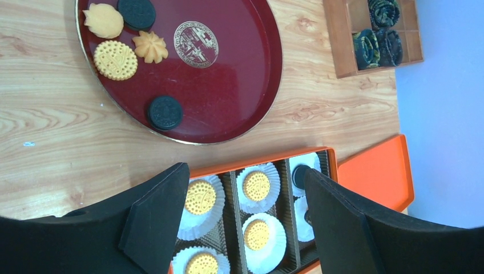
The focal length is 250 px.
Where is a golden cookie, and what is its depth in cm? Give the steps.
Position in the image: (115, 57)
Opposite edges: (115, 41), (115, 80)
Apparent span = 80 − 41 = 39 px
True span ≈ 4.7 cm
Distance from the camera = focal length × true span ÷ apparent span = 250 × 4.7 ÷ 39 = 30.1 cm
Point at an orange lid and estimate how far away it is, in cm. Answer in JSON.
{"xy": [375, 172], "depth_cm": 63.2}
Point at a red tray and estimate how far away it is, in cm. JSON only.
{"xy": [224, 91], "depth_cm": 39.2}
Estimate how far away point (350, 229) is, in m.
0.08
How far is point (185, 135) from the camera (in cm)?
35.4
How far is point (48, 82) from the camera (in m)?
0.27
